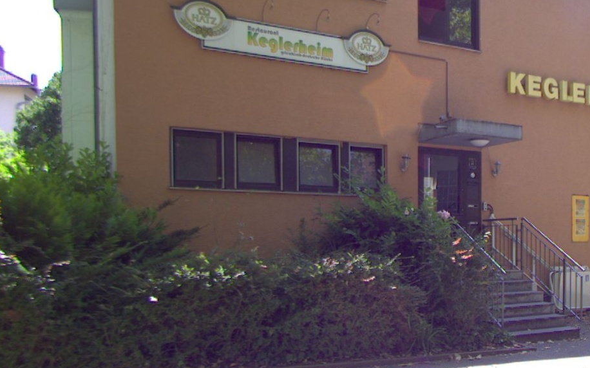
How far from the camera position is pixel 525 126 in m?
12.9

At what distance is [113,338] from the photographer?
685 cm

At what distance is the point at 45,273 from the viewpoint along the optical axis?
25.0 ft

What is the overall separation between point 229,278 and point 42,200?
2.09 metres

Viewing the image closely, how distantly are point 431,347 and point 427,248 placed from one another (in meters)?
1.85

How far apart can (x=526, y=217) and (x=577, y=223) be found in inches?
57.8

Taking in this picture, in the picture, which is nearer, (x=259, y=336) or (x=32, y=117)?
(x=259, y=336)

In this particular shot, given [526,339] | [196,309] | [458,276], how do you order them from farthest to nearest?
[526,339] > [458,276] > [196,309]

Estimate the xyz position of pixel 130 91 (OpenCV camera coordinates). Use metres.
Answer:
(-2.37, -1.29, 10.32)

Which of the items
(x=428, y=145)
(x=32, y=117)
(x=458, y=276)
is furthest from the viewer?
(x=32, y=117)

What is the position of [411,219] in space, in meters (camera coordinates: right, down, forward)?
(1.87, 0.52, 10.07)

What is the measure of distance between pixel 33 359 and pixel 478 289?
5.48 metres

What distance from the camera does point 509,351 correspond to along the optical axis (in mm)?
8286

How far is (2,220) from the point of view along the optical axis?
24.5 feet

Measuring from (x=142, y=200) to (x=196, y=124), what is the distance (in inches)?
55.4

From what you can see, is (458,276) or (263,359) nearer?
(263,359)

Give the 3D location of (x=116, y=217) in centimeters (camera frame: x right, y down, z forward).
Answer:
(-206, 41, 813)

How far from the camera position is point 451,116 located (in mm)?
10842

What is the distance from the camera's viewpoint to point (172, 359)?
7.02m

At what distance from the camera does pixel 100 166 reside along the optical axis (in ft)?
36.1

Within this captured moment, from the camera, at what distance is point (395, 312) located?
8.07 m

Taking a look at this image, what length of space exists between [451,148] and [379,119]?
1.65m

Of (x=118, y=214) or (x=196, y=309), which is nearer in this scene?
(x=196, y=309)
